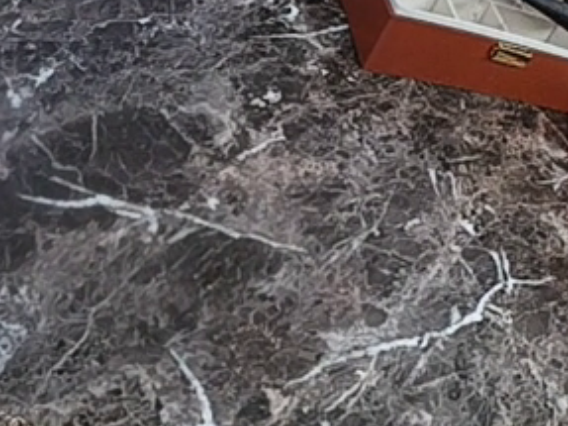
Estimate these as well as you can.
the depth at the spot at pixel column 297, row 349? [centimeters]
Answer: 36.9 centimeters
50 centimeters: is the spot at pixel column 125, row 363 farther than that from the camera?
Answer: no
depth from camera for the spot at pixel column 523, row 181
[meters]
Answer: 0.518 meters
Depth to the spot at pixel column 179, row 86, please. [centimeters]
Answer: 45.2 centimeters
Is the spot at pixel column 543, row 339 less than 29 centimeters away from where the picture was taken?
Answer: no
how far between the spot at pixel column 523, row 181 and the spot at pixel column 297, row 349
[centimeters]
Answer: 25.5 centimeters
